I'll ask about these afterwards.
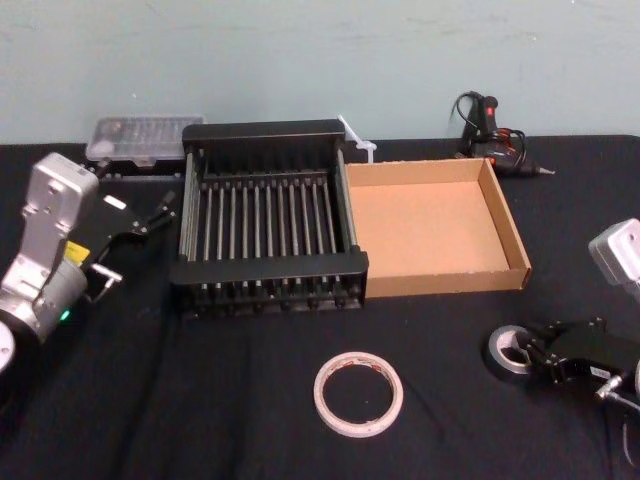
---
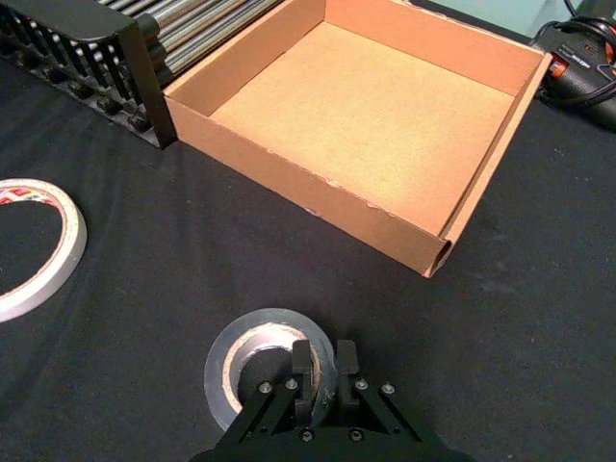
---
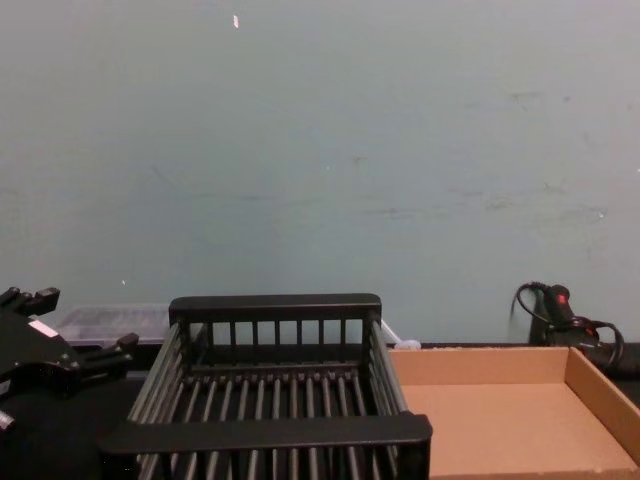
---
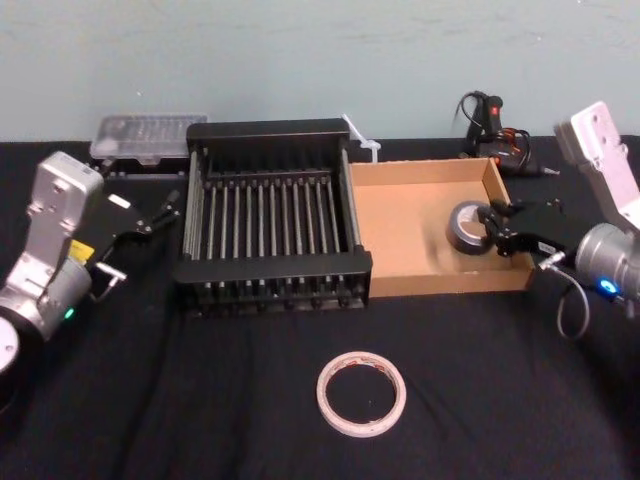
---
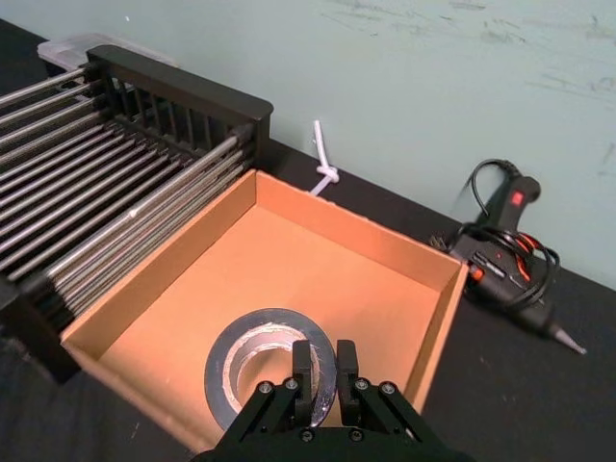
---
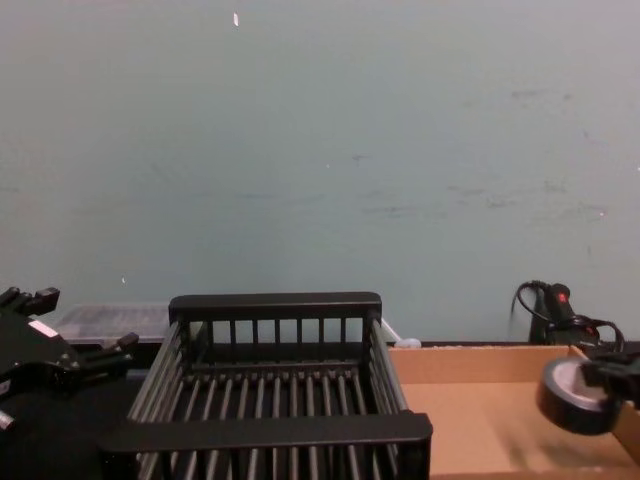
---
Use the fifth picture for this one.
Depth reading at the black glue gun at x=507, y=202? 30.8cm
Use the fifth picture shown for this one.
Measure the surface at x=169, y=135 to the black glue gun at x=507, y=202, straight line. 32.6cm
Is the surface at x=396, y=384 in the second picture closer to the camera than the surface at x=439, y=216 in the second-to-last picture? Yes
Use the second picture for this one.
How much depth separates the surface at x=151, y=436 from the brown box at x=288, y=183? 5.9cm
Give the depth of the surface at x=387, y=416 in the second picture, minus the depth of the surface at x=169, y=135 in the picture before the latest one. -25.0cm
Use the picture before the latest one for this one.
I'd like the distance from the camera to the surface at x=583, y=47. 25.2cm
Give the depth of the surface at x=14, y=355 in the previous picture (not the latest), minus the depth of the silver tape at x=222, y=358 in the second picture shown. 6.8cm
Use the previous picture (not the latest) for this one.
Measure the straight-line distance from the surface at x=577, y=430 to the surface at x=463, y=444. 8.1cm
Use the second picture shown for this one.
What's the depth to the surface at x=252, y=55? 29.4cm
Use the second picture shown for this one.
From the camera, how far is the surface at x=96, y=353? 19.3cm
